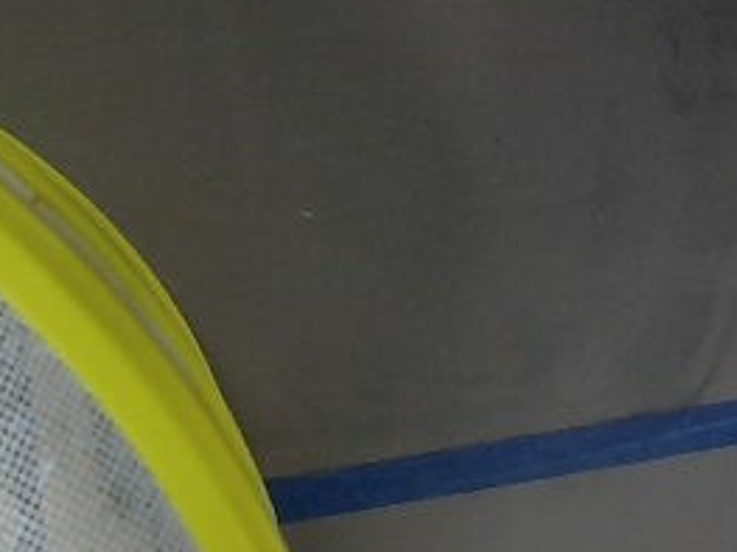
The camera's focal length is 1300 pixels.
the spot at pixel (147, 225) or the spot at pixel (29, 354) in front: spot at pixel (29, 354)
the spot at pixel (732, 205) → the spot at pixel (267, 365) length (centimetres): 10.3
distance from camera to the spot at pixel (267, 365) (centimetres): 26.2
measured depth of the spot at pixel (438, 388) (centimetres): 27.0
